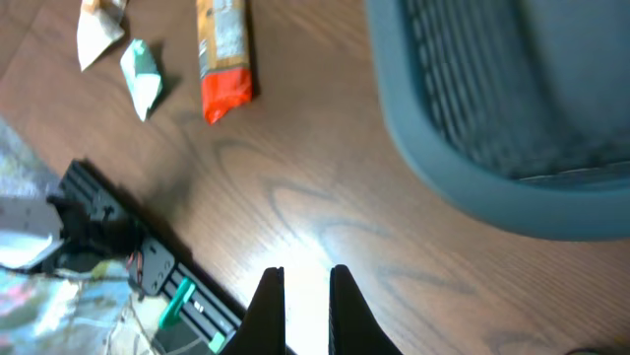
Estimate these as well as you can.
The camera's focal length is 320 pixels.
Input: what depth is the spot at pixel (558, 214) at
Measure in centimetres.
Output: 11.7 centimetres.
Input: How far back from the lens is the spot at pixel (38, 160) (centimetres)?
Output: 63.5 centimetres.
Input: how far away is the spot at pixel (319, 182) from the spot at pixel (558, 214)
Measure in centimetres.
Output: 33.2 centimetres.
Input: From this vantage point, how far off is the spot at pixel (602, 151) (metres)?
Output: 0.308 metres.
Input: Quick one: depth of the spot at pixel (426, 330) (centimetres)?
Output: 37.3 centimetres.
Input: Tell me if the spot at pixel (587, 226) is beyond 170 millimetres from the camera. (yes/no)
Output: No.
